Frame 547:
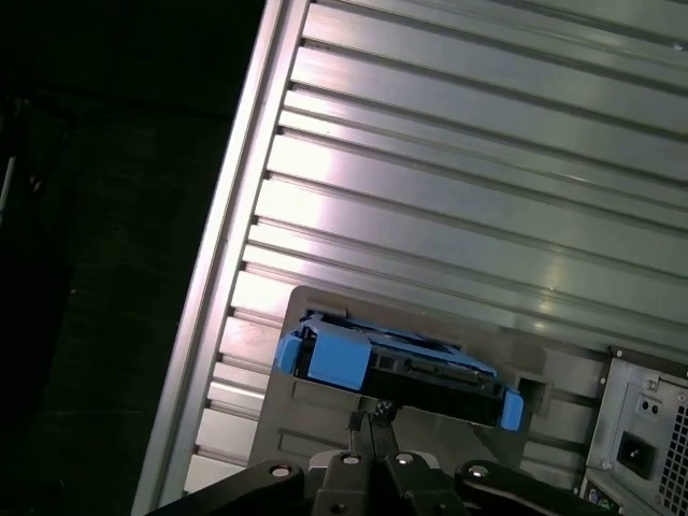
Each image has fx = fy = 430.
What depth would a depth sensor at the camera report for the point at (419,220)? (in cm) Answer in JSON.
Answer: {"answer_cm": 36.2}
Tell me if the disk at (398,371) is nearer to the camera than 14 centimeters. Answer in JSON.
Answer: {"answer": false}
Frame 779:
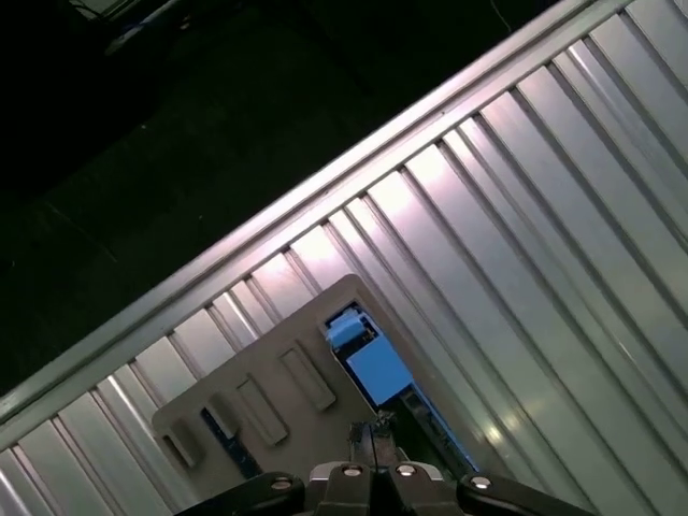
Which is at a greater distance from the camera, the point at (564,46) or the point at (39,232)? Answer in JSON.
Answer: {"answer": "point at (39,232)"}
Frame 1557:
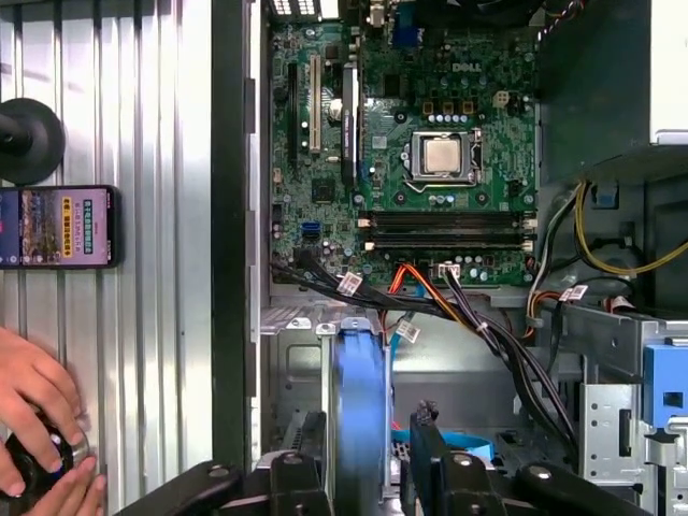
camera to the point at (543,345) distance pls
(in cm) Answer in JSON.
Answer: {"answer_cm": 36.3}
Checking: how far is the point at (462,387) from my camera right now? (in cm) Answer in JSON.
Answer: {"answer_cm": 41.2}
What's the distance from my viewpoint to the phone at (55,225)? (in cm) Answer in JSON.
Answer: {"answer_cm": 40.4}
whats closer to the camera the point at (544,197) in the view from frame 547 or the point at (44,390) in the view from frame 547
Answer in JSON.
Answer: {"answer": "point at (544,197) in the view from frame 547"}
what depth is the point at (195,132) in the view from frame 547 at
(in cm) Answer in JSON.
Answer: {"answer_cm": 120.0}
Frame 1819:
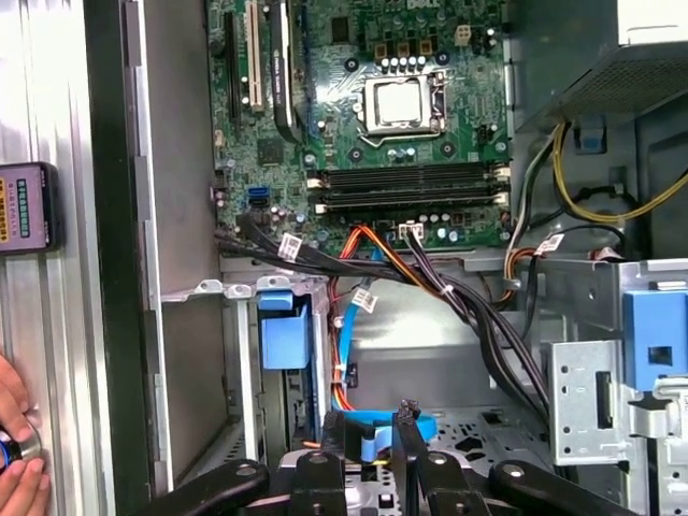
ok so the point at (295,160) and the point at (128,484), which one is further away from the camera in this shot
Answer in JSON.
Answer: {"answer": "point at (295,160)"}
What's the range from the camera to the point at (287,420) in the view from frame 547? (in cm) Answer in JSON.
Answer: {"answer_cm": 34.7}
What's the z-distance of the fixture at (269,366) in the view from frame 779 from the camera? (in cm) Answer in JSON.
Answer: {"answer_cm": 34.2}
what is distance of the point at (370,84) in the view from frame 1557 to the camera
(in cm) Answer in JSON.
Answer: {"answer_cm": 39.3}
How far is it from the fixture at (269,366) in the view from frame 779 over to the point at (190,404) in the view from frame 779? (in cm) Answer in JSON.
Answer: {"answer_cm": 7.1}
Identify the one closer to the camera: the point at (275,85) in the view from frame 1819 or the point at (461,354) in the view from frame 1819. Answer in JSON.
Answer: {"answer": "point at (275,85) in the view from frame 1819"}
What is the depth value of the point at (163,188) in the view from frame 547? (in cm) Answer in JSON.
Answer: {"answer_cm": 119.7}
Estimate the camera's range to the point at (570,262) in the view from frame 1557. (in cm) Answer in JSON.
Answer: {"answer_cm": 39.6}
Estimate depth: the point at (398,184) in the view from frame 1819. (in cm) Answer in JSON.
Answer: {"answer_cm": 34.4}
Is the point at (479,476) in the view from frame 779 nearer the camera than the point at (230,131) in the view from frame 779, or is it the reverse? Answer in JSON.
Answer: {"answer": "point at (479,476) in the view from frame 779"}
